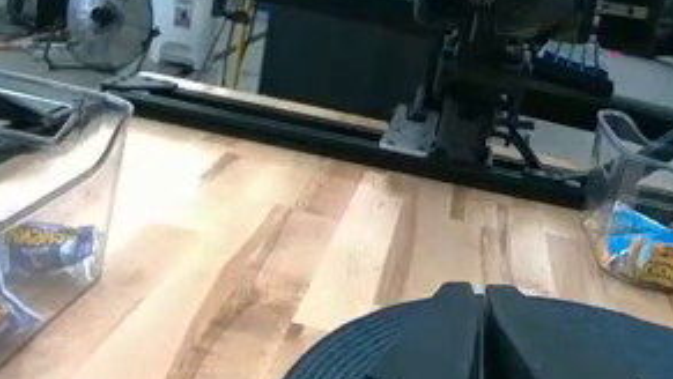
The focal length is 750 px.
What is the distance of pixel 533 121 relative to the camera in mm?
1020

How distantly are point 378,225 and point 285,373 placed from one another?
284 millimetres

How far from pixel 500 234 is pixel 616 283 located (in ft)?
0.429

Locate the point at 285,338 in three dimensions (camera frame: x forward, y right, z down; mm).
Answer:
(551, -35, 108)

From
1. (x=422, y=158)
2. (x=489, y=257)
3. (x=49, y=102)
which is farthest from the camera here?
(x=422, y=158)

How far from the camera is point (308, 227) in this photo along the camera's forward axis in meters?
0.737

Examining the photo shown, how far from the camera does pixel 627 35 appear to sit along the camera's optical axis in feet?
2.468

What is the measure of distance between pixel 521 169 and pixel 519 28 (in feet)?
0.929

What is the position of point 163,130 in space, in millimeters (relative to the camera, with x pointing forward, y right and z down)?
(945, -210, -73)

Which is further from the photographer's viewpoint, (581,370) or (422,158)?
(422,158)

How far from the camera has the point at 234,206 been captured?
0.760m

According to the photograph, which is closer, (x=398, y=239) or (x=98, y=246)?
(x=98, y=246)

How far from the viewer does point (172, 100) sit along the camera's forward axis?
1029 mm

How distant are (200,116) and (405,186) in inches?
11.46

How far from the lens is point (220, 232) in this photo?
0.699m

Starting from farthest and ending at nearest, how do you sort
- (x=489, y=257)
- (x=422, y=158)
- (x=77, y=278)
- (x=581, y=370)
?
(x=422, y=158), (x=489, y=257), (x=77, y=278), (x=581, y=370)

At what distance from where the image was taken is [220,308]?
1.894 ft

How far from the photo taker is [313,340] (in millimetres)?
553

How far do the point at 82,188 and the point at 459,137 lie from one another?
1.801ft

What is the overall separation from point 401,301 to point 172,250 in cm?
19.8

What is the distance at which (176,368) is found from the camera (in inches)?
19.59

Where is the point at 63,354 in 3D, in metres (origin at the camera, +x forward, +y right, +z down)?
(0.495, -0.172, 0.105)

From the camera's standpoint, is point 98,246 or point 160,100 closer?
point 98,246
